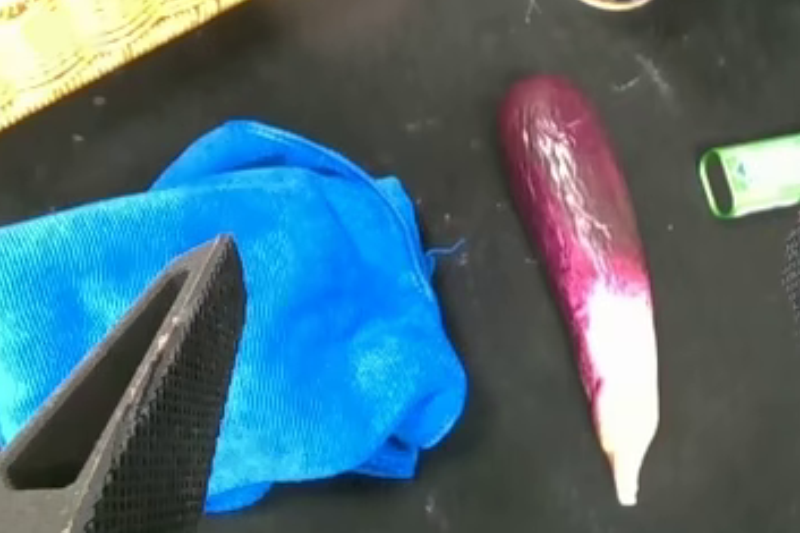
Q: How wide is the vegetable at (567, 184) where the fingers would close on it?
[1] 3 cm [2] 2 cm
A: 1
Q: Distance from the vegetable at (567, 184) to the blue cloth at (345, 400)?
[1] 38 cm [2] 12 cm [3] 21 cm [4] 68 cm
A: 2
Q: real length of the vegetable at (567, 184)?
[1] 8 cm [2] 4 cm [3] 29 cm [4] 15 cm
A: 4
Q: From this vantage point, how far off is the vegetable at (567, 184)?
[1] 16 cm [2] 28 cm
A: 2
